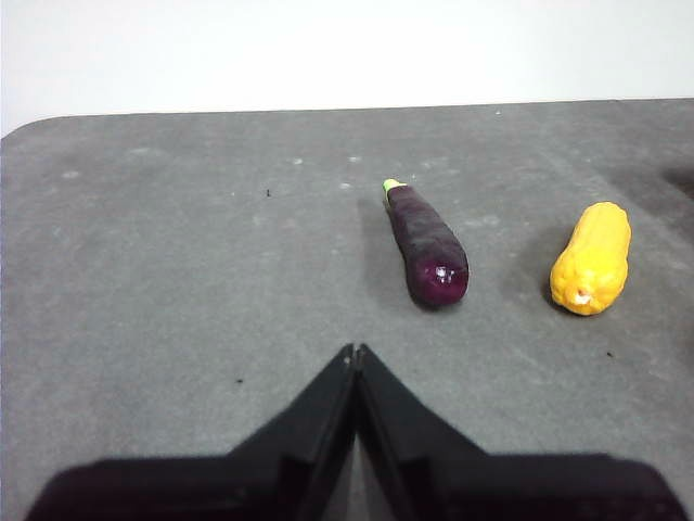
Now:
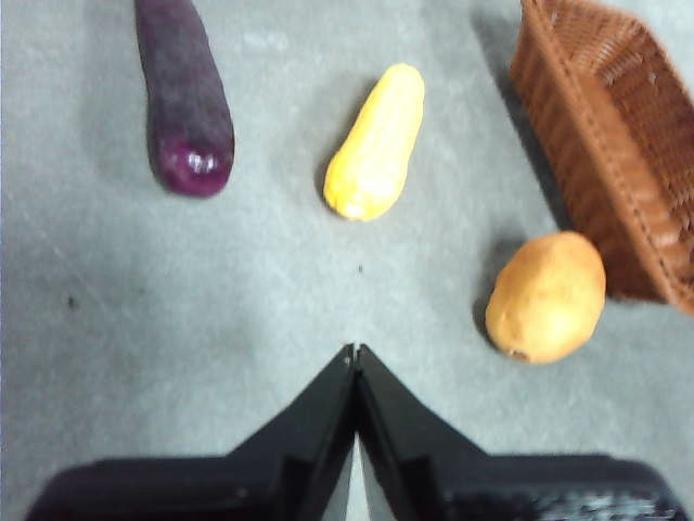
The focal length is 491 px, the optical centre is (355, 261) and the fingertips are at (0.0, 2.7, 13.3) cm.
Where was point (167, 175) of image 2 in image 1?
[423, 286]
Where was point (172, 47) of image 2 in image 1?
[416, 219]
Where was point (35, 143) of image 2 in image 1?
[339, 293]
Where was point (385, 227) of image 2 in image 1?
[626, 322]
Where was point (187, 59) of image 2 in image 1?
[425, 222]
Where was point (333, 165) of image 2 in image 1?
[554, 270]
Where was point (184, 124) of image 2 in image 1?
[430, 250]
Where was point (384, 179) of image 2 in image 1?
[604, 265]
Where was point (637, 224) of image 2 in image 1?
out of view
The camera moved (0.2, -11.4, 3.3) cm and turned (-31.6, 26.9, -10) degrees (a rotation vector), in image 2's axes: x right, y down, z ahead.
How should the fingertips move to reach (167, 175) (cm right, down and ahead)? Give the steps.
In image 1: (423, 286)
Lens distortion: small
Without the rotation = (423, 286) rotated by (31.6, -26.9, 10) degrees = (195, -28)
Disparity in y = -28 − 175 = -203 px
Pixels from centre = -28 − 261 = -289 px
Depth = (focal length × move down − pixels from centre × move ahead) / disparity = (491 × (-11.4) − (-289) × 3.3) / (-203) = (-5597.4 − (-953.7)) / (-203) = -4643.7 / (-203) = 22.9 cm
Right of the camera = (x − centre x) × depth / focal length = (167 − 355) × 22.9 / 491 = -8.8 cm
Down from the camera = (y − centre y) × depth / focal length = (175 − 261) × 22.9 / 491 = -4.0 cm
Offset = (right, down, depth) − fingertips = (-8.8, -4.0, 22.9) − (0.0, 2.7, 13.3) = (-8.8, -6.7, 9.6) cm
Would closing now pinch that exact spot? no
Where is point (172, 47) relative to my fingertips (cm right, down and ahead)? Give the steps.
In image 1: (416, 219)
Lens distortion: small
Without the rotation = (416, 219) rotated by (31.6, -26.9, 10) degrees = (197, -128)
Disparity in y = -128 − 47 = -175 px
Pixels from centre = -128 − 261 = -389 px
Depth = (focal length × move down − pixels from centre × move ahead) / disparity = (491 × (-11.4) − (-389) × 3.3) / (-175) = (-5597.4 − (-1283.7)) / (-175) = -4313.7 / (-175) = 24.6 cm
Right of the camera = (x − centre x) × depth / focal length = (172 − 355) × 24.6 / 491 = -9.2 cm
Down from the camera = (y − centre y) × depth / focal length = (47 − 261) × 24.6 / 491 = -10.7 cm
Offset = (right, down, depth) − fingertips = (-9.2, -10.7, 24.6) − (0.0, 2.7, 13.3) = (-9.2, -13.4, 11.3) cm
Would closing now pinch that exact spot? no
